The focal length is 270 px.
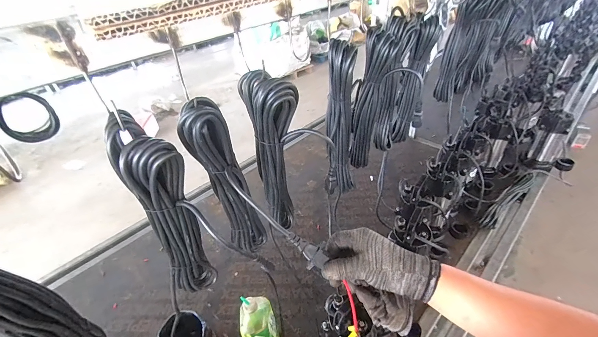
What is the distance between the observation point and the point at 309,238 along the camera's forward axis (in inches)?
39.66

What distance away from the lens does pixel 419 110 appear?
2.041 ft

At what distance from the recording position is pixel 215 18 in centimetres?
37.9

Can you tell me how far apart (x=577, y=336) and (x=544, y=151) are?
1169mm

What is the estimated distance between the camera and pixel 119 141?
31.8 centimetres

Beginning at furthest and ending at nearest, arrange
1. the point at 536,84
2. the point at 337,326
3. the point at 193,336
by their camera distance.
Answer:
the point at 536,84, the point at 193,336, the point at 337,326

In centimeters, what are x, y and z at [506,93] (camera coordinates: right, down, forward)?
(91.0, -32.9, 119.4)

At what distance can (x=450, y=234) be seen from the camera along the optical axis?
2.981ft

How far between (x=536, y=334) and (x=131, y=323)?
3.256 feet

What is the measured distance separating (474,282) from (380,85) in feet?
1.42

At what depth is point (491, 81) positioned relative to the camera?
2.02m

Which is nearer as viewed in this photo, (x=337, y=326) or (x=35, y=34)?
(x=35, y=34)

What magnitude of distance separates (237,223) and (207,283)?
14.0cm

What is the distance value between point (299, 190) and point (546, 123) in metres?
1.05

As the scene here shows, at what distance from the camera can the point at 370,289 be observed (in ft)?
1.31

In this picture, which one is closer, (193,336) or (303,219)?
(193,336)

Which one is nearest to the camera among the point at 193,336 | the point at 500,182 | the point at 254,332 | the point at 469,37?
the point at 254,332

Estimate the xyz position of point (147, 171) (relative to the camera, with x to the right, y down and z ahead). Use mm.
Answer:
(-181, 4, 326)

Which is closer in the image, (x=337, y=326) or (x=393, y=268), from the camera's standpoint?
(x=393, y=268)

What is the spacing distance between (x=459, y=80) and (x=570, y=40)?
1324 mm

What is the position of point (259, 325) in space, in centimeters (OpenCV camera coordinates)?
(-9.0, 35.5, 61.7)

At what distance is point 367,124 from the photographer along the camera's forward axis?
684mm

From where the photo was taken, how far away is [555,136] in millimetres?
1104
